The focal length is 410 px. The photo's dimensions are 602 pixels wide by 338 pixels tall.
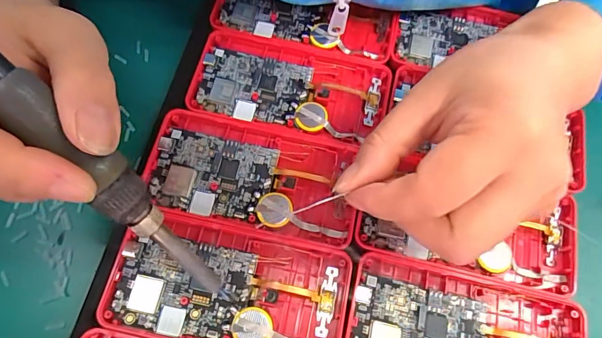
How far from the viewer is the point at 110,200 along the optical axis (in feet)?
0.49

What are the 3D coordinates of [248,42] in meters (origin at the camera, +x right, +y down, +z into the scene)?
(-0.035, -0.084, 0.273)

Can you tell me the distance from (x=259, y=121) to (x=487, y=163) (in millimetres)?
141

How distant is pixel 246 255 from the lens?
0.22 metres

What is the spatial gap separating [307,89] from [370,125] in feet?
0.15

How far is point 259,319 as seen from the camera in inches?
8.18

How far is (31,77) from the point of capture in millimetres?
134

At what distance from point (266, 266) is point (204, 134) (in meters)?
0.09

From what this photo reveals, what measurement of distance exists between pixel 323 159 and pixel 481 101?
11.1 centimetres

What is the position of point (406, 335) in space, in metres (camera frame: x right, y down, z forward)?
(0.054, 0.085, 0.211)

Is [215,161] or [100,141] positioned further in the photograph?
[215,161]

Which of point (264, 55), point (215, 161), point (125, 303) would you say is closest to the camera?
point (125, 303)

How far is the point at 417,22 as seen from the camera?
0.940 ft

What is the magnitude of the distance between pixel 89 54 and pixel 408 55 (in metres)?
0.20

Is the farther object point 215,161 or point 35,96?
point 215,161

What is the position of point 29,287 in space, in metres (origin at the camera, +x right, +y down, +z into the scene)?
(-0.149, 0.065, 0.227)

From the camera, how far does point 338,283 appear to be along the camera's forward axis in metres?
0.22

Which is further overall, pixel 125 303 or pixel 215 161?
pixel 215 161

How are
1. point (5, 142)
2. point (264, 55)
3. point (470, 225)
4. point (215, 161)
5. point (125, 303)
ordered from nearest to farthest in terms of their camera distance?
point (5, 142), point (470, 225), point (125, 303), point (215, 161), point (264, 55)

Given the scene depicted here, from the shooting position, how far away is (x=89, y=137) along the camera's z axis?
0.13 metres

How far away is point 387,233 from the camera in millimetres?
231

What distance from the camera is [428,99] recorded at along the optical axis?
0.17m

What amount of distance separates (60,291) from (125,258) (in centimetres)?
4.6
